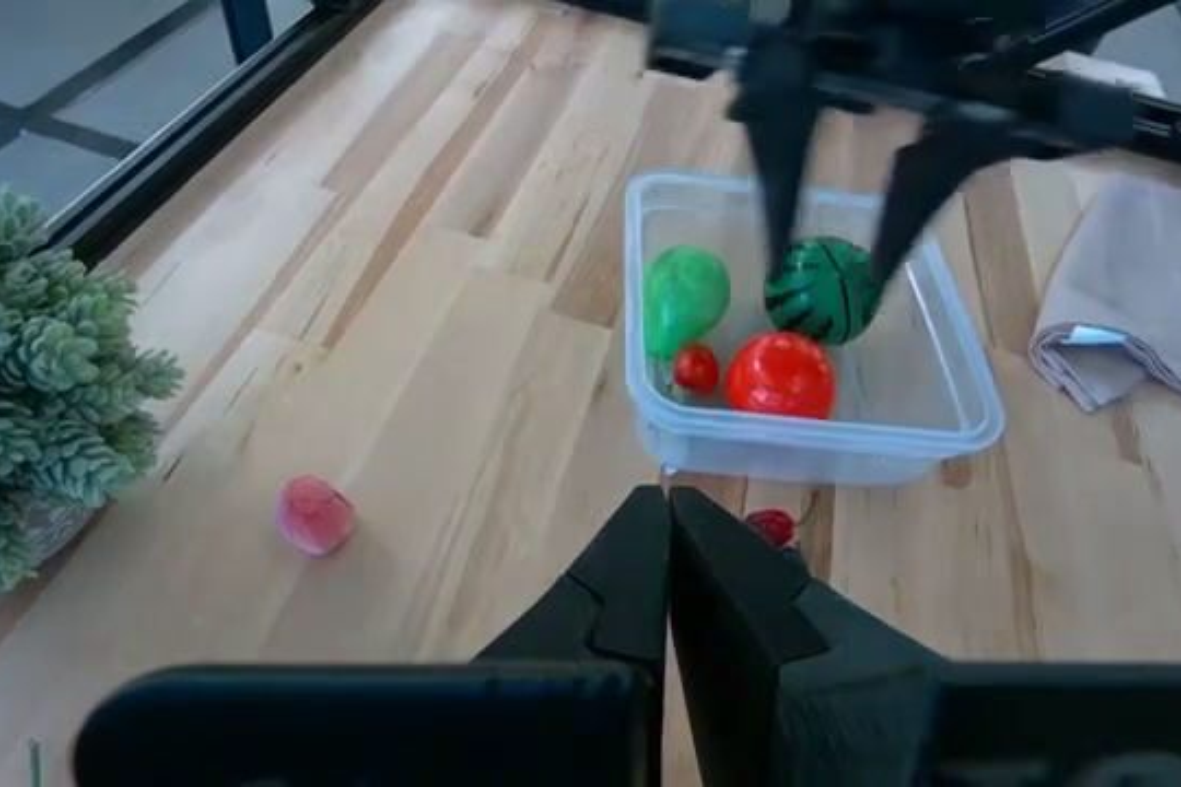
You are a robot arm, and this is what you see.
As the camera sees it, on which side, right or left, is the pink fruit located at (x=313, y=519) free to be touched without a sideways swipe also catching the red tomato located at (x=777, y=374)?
Left.
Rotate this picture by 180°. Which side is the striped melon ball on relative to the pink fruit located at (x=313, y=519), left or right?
Left.
